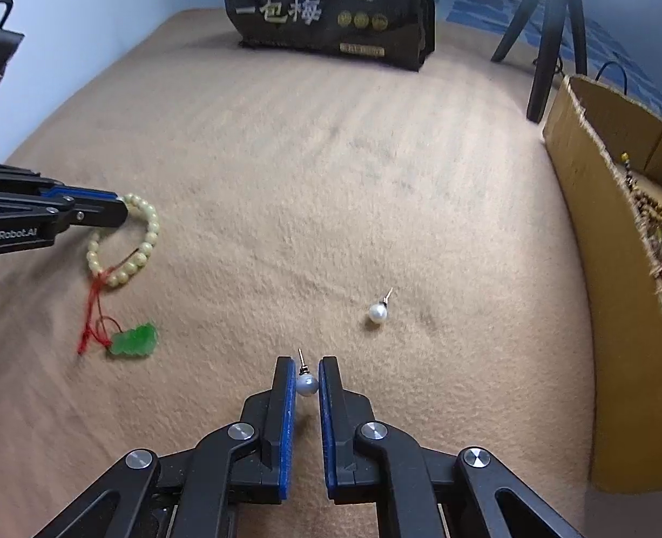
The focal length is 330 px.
What's the depth of the point at (141, 22) in this frame? Give it in mm. A rough figure will do. -> 395 mm.
What's the camera depth reading for the point at (333, 250)? Give it in mm. A rough figure will do. -> 166 mm.
I'm wondering how far the point at (97, 400) is from the point at (254, 516). Give it in mm. A rough figure will do. -> 99 mm.
Looking at this photo, what's the depth of the point at (97, 400)? Give it in mm. A rough figure will do. -> 130 mm.
What's the depth of the point at (254, 516) in this frame? Give it in mm. A rough figure will do. -> 104 mm.
Judge whether the point at (377, 255) lies more than 300 mm away from the camera. Yes or no? -> No.
From the camera, how far is the point at (140, 404)? Give it in mm. A rough figure will do. -> 130 mm.
What's the 3D distance the point at (333, 250) to the point at (377, 255)? Give it in mm. A rough figure will do. -> 22 mm.
